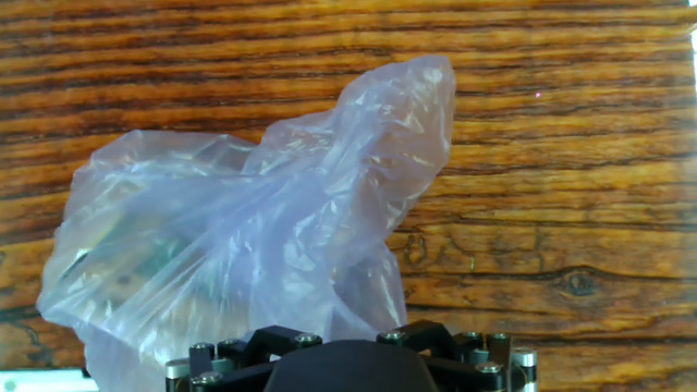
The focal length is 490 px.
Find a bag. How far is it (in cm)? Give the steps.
Pixel: (223, 232)
Edges: (43, 289), (423, 190)
Span in the image = sqrt((423 - 43)**2 + (289 - 190)**2) = 393 px
Real span ~ 23.8 cm
Depth = focal length * real span / span in the image = 490 * 23.8 / 393 = 29.7 cm
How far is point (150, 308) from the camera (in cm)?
29.2
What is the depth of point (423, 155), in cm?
26.9
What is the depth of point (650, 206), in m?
0.415
